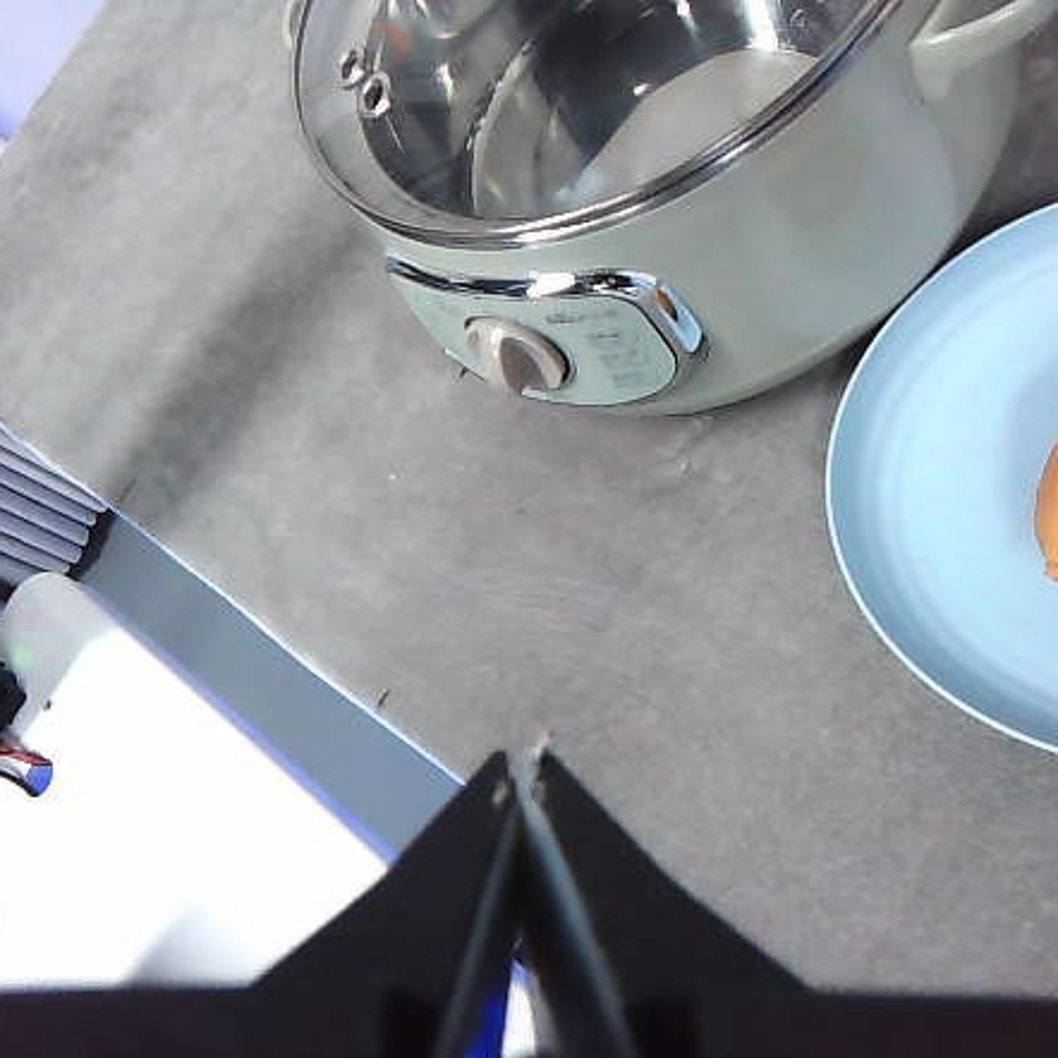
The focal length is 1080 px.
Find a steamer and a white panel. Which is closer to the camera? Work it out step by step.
Steamer: at (695, 216), depth ~ 32.3 cm
White panel: at (96, 838), depth ~ 52.3 cm
Comparison: 32.3 < 52.3
Closer: steamer
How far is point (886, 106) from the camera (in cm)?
32.1
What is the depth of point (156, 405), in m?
0.60
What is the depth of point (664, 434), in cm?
44.6
